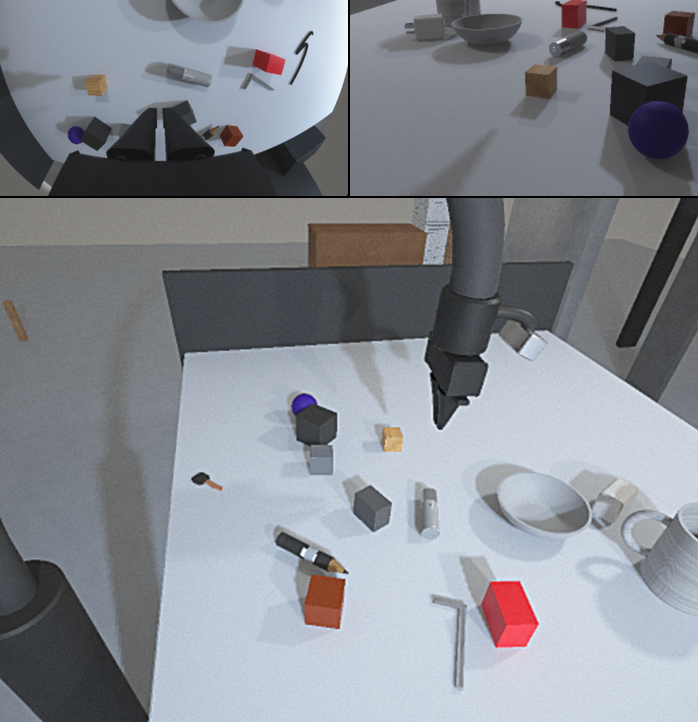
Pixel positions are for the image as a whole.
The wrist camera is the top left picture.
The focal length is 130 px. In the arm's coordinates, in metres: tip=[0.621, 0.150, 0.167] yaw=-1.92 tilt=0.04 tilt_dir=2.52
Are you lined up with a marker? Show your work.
Marker: pixel (209, 133)
Where the gripper would land: (160, 68)
Error right in the picture ~ 0.101 m
Error up in the picture ~ -0.135 m
Picture right, in the arm's axes = (cos(yaw), sin(yaw)) = (cos(-1.92), sin(-1.92)) = (-0.342, -0.940)
Picture up, in the arm's axes = (-sin(yaw), cos(yaw)) = (0.940, -0.342)
Move = error right * picture right + error up * picture up = 0.101 * (-0.342, -0.940) + (-0.135) * (0.940, -0.342) = (-0.161, -0.049) m
Target = tip + move = (0.621, 0.150) + (-0.161, -0.049) = (0.460, 0.101) m
Distance to move = sqrt((-0.161)**2 + (-0.049)**2) = 0.168 m
Lined up (within 0.02 m)? 0.168 >= 0.02, so no
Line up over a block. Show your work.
Block: pixel (185, 112)
Where the gripper would land: (160, 68)
Error right in the picture ~ 0.041 m
Error up in the picture ~ -0.063 m
Picture right, in the arm's axes = (cos(yaw), sin(yaw)) = (cos(-1.92), sin(-1.92)) = (-0.342, -0.940)
Picture up, in the arm's axes = (-sin(yaw), cos(yaw)) = (0.940, -0.342)
Move = error right * picture right + error up * picture up = 0.041 * (-0.342, -0.940) + (-0.063) * (0.940, -0.342) = (-0.073, -0.017) m
Target = tip + move = (0.621, 0.150) + (-0.073, -0.017) = (0.548, 0.133) m
Distance to move = sqrt((-0.073)**2 + (-0.017)**2) = 0.075 m
Already lined up (within 0.02 m)? 0.075 >= 0.02, so no
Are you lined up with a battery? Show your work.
Battery: pixel (189, 75)
Where the gripper would land: (160, 68)
Error right in the picture ~ 0.042 m
Error up in the picture ~ -0.003 m
Picture right, in the arm's axes = (cos(yaw), sin(yaw)) = (cos(-1.92), sin(-1.92)) = (-0.342, -0.940)
Picture up, in the arm's axes = (-sin(yaw), cos(yaw)) = (0.940, -0.342)
Move = error right * picture right + error up * picture up = 0.042 * (-0.342, -0.940) + (-0.003) * (0.940, -0.342) = (-0.017, -0.038) m
Target = tip + move = (0.621, 0.150) + (-0.017, -0.038) = (0.604, 0.112) m
Distance to move = sqrt((-0.017)**2 + (-0.038)**2) = 0.042 m
Lined up (within 0.02 m)? 0.042 >= 0.02, so no
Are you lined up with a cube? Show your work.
Cube: pixel (96, 84)
Where the gripper would land: (160, 68)
Error right in the picture ~ -0.100 m
Error up in the picture ~ -0.015 m
Picture right, in the arm's axes = (cos(yaw), sin(yaw)) = (cos(-1.92), sin(-1.92)) = (-0.342, -0.940)
Picture up, in the arm's axes = (-sin(yaw), cos(yaw)) = (0.940, -0.342)
Move = error right * picture right + error up * picture up = -0.100 * (-0.342, -0.940) + (-0.015) * (0.940, -0.342) = (0.020, 0.099) m
Target = tip + move = (0.621, 0.150) + (0.020, 0.099) = (0.641, 0.249) m
Distance to move = sqrt(0.020**2 + 0.099**2) = 0.101 m
Lined up (within 0.02 m)? 0.101 >= 0.02, so no
